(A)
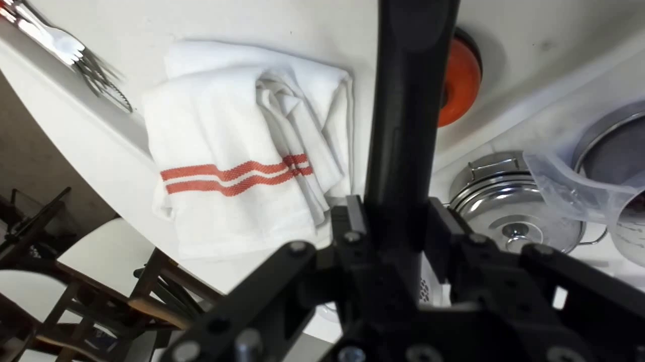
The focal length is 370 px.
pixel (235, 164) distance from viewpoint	29.2cm.
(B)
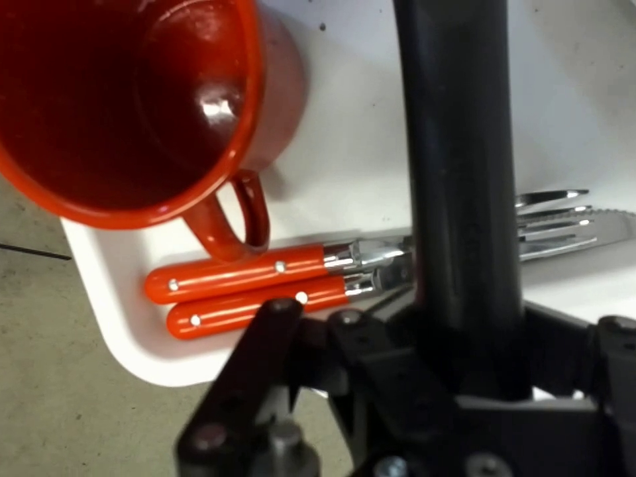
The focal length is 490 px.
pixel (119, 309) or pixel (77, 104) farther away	Pixel (119, 309).
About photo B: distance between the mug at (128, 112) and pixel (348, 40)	9.9cm.
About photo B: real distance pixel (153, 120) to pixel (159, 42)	3.3cm.
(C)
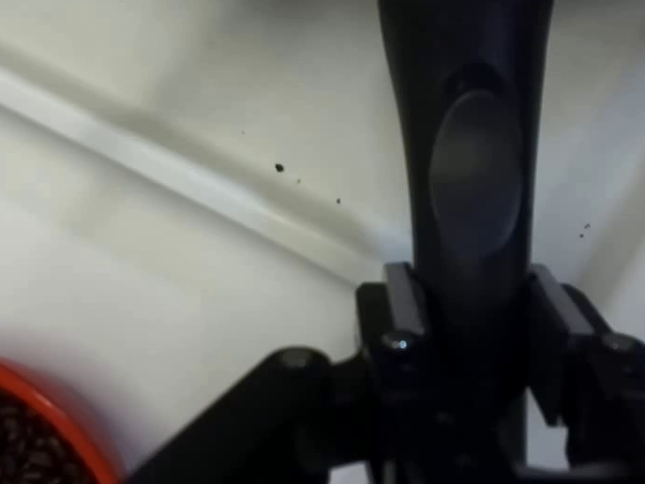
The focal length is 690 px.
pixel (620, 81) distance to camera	23.1cm.
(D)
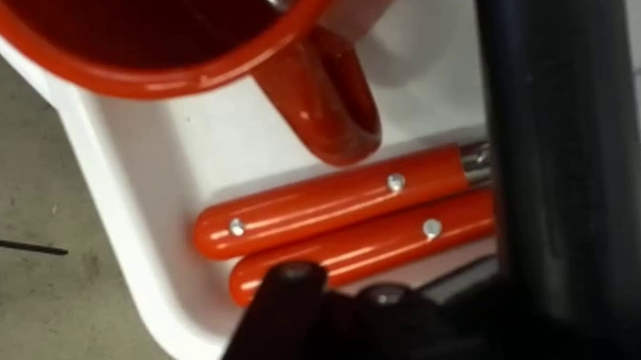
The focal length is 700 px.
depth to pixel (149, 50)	17.3cm.
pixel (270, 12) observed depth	21.7cm.
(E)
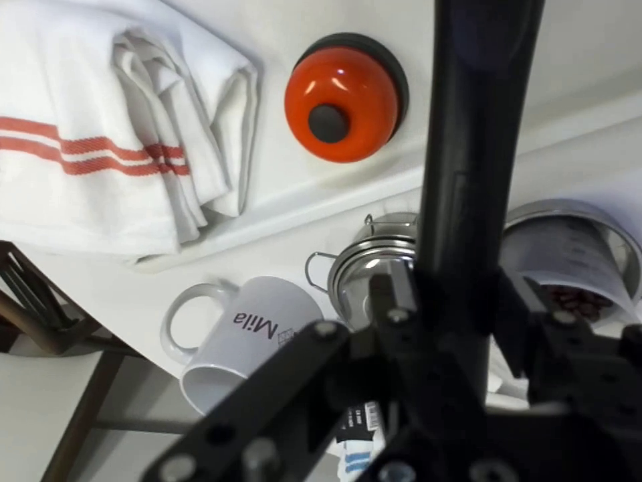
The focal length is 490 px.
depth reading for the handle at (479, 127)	13.6cm.
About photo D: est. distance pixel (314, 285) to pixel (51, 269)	112.1cm.
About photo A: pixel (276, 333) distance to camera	9.8cm.
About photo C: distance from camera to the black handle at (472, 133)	14.8cm.
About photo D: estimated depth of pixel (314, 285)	12.1cm.
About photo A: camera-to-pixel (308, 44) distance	28.0cm.
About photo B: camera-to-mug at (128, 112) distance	21.6cm.
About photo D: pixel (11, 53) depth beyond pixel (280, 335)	13.5cm.
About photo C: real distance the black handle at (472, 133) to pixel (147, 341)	17.6cm.
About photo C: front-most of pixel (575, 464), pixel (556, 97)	Pixel (575, 464).
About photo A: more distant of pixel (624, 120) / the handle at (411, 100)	Pixel (624, 120).
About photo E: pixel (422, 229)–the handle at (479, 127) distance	3.7cm.
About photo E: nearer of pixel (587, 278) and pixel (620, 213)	Pixel (587, 278).
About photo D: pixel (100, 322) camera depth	115.1cm.
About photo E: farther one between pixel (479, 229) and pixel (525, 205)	Pixel (525, 205).
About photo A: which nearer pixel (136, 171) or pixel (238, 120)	Pixel (238, 120).
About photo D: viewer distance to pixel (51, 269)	115.5cm.
